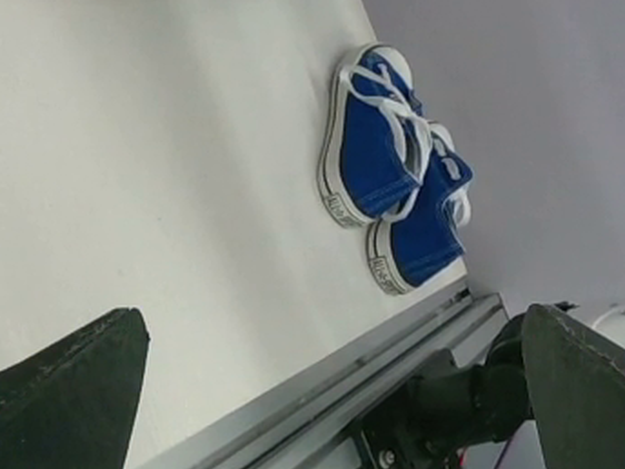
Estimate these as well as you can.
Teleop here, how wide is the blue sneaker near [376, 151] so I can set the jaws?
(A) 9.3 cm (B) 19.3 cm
A
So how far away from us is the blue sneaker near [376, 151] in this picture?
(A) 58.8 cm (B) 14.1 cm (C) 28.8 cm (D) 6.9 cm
A
